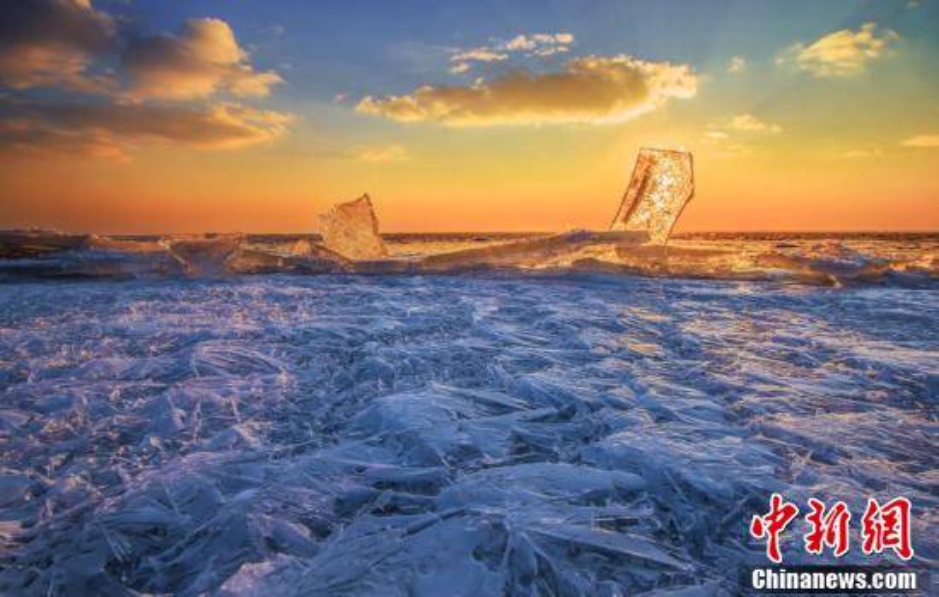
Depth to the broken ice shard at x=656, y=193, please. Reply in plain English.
Depth: 11.0 feet.

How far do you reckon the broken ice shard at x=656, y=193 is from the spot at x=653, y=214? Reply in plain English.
Approximately 0.4 feet.

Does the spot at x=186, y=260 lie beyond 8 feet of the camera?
Yep

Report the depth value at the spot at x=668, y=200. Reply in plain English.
Roughly 10.9 feet.

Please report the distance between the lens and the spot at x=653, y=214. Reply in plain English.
It's 11.2 feet away.

